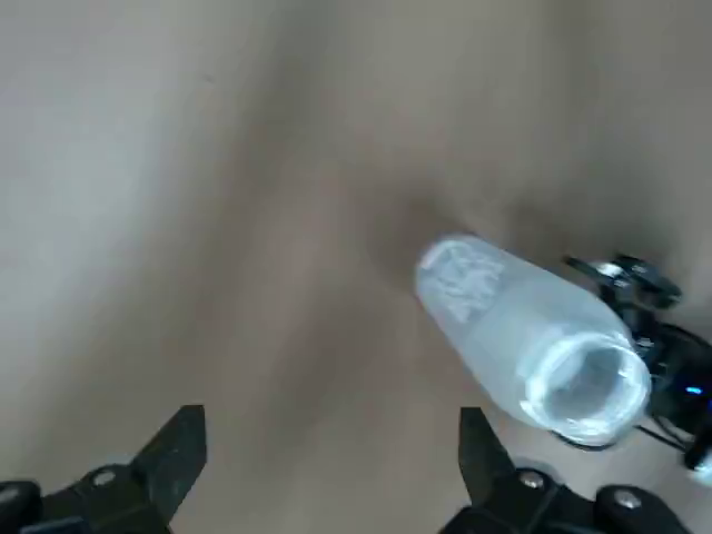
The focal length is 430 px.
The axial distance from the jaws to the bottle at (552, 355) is 83 millimeters.
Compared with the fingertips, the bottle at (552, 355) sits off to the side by 114 millimeters to the right.
